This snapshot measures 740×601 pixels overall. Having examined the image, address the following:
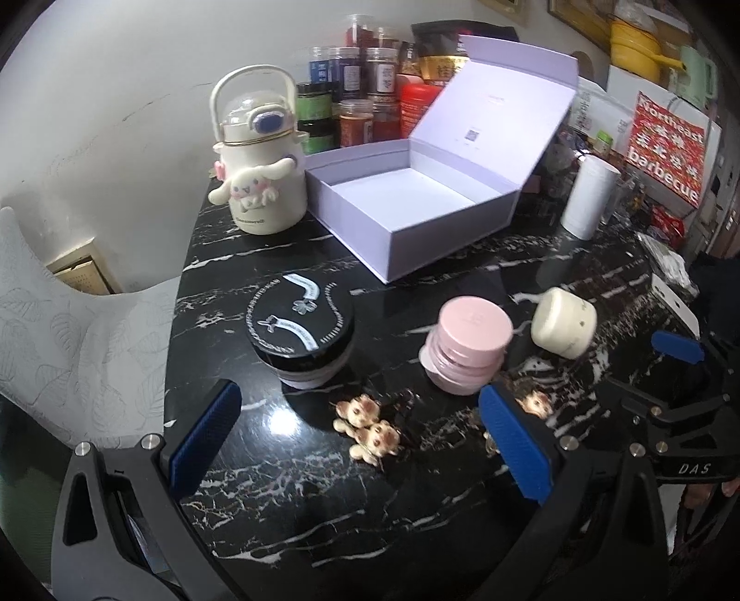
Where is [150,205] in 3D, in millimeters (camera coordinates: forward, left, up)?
(547, 535, 231)

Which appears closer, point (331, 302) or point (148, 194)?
point (331, 302)

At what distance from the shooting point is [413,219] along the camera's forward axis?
348mm

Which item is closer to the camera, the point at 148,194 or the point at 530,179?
the point at 530,179

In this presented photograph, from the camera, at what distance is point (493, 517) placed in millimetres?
128

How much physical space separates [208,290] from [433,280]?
0.23 metres

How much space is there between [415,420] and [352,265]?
6.59 inches

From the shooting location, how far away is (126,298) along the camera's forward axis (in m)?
0.62

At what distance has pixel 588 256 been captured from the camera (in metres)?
0.32

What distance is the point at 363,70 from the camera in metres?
0.43

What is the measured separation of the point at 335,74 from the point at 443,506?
62.4cm

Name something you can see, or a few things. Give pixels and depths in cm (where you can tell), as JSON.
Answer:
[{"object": "chair", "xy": [70, 333]}, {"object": "black marble table", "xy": [324, 509], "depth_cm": 13.9}, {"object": "black-lidded jar", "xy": [301, 338], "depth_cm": 14.9}, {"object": "pink jar", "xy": [470, 345], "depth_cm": 15.9}, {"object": "white cartoon-dog bottle", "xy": [259, 157], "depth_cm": 24.7}]

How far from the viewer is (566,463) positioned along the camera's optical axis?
0.171ft

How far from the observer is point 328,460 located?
16.2cm

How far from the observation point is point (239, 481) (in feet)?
0.48

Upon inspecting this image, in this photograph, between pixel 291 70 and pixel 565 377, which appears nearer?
pixel 565 377

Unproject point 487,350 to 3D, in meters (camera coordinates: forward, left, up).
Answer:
(0.156, -0.076, -0.033)

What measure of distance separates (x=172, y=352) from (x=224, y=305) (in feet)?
0.23
